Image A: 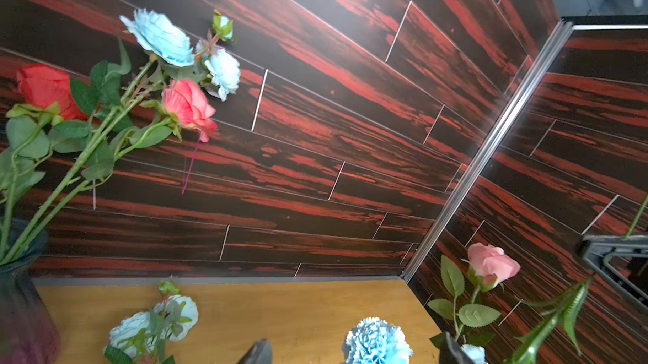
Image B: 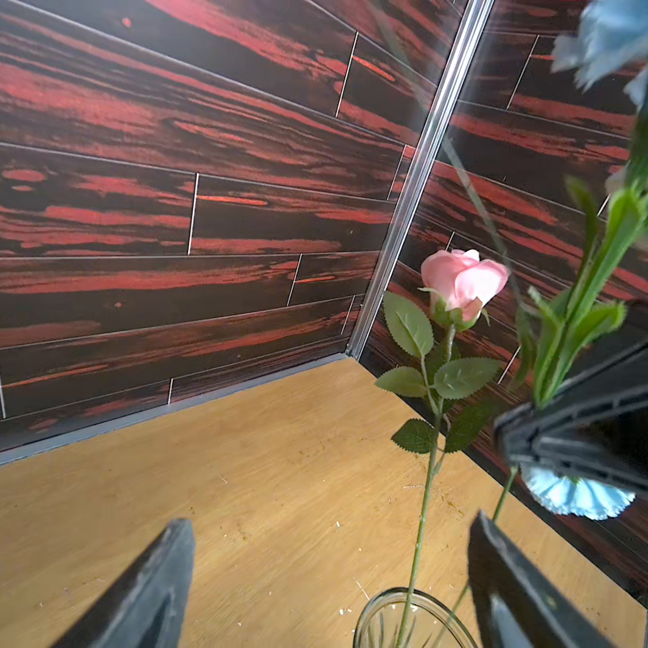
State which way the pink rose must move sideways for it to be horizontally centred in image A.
Right.
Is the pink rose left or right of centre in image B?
Right.
